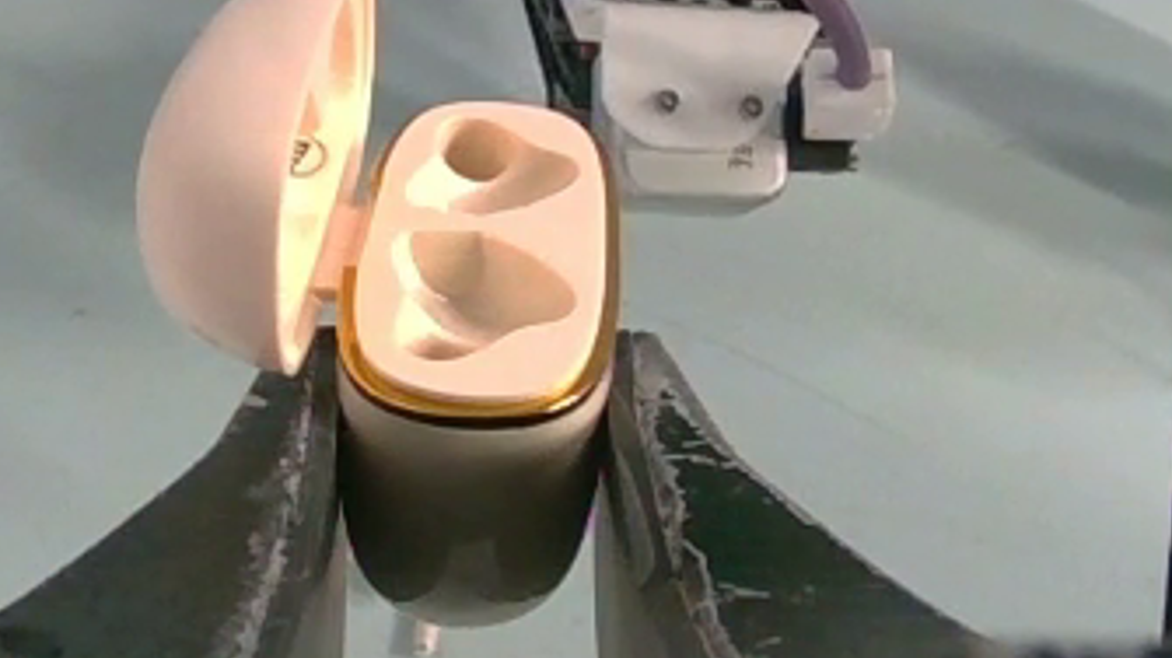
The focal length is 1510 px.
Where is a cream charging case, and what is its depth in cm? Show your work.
Pixel: (460, 257)
Edge pixels: (220, 7), (590, 508)
Apparent size = sqrt((590 - 220)^2 + (508 - 7)^2) = 623 px
Real size: about 5.1 cm
Depth = focal length * real size / apparent size = 1510 * 5.1 / 623 = 12.4 cm
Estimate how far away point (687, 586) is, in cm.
8.8
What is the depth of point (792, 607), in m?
0.083
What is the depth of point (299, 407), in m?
0.116
